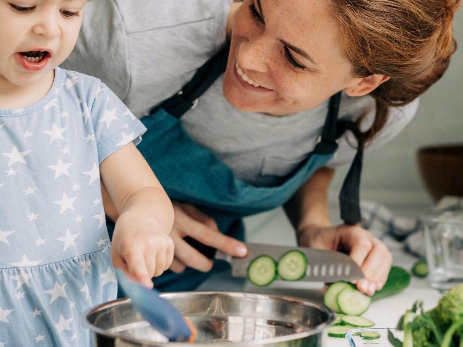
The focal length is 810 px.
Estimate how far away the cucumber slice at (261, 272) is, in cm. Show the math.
Edge pixels: (261, 254), (261, 286)
Real size ≈ 4.7 cm
Size in pixels = 286 - 254 = 32 px
Depth = focal length × real size / size in pixels = 810 × 4.7 / 32 = 119.0 cm
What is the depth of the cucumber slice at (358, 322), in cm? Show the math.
Edge pixels: (341, 319), (374, 323)
Real size ≈ 4.4 cm
Size in pixels = √((374 - 341)² + (323 - 319)²) = 33 px
Depth = focal length × real size / size in pixels = 810 × 4.4 / 33 = 108.0 cm
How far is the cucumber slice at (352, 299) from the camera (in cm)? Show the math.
Edge pixels: (336, 300), (371, 300)
Real size ≈ 4.7 cm
Size in pixels = 371 - 336 = 35 px
Depth = focal length × real size / size in pixels = 810 × 4.7 / 35 = 108.8 cm
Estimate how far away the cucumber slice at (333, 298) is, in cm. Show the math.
Edge pixels: (345, 281), (332, 311)
Real size ≈ 4.5 cm
Size in pixels = √((345 - 332)² + (311 - 281)²) = 33 px
Depth = focal length × real size / size in pixels = 810 × 4.5 / 33 = 110.5 cm
